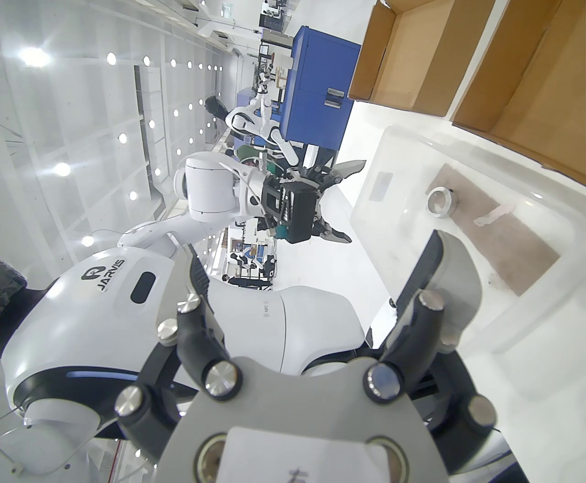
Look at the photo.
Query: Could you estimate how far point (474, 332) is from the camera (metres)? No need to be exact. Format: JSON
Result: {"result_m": 0.28}
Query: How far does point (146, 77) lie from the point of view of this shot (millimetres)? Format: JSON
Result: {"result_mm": 4453}
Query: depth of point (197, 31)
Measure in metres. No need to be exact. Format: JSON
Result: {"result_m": 5.45}
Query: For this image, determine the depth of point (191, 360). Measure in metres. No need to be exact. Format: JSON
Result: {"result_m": 0.07}
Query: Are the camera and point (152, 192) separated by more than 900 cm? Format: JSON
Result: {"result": false}
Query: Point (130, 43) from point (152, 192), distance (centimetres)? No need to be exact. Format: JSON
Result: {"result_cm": 315}
